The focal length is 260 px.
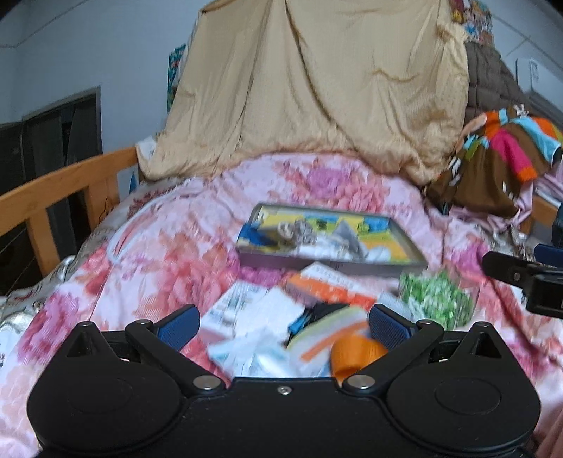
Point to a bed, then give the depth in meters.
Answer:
(147, 246), 0.342 meters

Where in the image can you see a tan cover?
[317,88]

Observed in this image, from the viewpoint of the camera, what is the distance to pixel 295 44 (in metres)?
0.890

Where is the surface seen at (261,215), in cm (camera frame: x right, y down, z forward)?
(-5.7, -7.0, 65.1)

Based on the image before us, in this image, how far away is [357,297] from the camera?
0.366m

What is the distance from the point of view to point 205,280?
367mm

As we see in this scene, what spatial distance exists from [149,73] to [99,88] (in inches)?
14.58

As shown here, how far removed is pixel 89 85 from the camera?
1047mm

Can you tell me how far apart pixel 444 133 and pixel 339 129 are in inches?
14.85

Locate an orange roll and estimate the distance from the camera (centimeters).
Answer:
(355, 355), 26.0 centimeters

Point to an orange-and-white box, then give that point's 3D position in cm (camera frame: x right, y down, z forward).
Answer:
(327, 290), at (6.2, 6.9, 37.7)

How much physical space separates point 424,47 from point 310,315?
1.151 meters

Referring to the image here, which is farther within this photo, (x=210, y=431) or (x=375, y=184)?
(x=375, y=184)

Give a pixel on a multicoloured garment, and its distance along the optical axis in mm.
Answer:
(499, 154), 511 mm

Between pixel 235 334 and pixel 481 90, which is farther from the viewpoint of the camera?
pixel 481 90

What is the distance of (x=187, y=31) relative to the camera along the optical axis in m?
0.963

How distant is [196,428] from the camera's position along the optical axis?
4.3 centimetres

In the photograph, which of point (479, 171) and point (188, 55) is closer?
point (479, 171)

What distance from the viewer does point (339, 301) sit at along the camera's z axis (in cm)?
35.5

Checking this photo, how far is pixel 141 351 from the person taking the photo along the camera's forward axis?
7.4 cm

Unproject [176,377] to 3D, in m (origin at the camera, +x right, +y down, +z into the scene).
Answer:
(-0.030, 0.037, 0.061)

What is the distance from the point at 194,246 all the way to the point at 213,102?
2.613 feet

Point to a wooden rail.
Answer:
(53,190)
